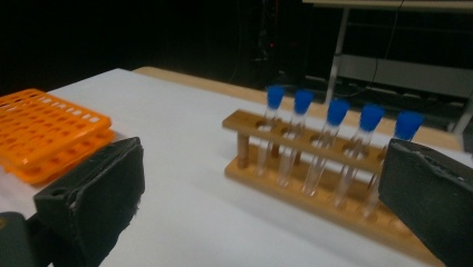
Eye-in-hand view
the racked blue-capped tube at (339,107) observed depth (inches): 8.1
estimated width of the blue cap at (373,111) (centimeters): 1.5
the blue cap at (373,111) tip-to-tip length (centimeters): 2.4
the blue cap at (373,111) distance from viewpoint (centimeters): 20.1
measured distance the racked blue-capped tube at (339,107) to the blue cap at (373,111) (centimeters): 2.7
